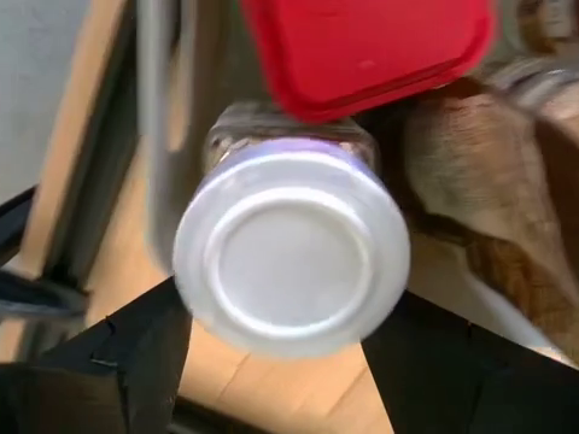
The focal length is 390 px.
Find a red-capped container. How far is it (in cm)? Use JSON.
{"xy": [355, 53], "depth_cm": 8.0}
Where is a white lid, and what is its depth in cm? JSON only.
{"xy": [293, 242], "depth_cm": 6.8}
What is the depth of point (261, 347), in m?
0.075
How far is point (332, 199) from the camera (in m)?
0.064
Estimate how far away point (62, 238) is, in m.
0.193
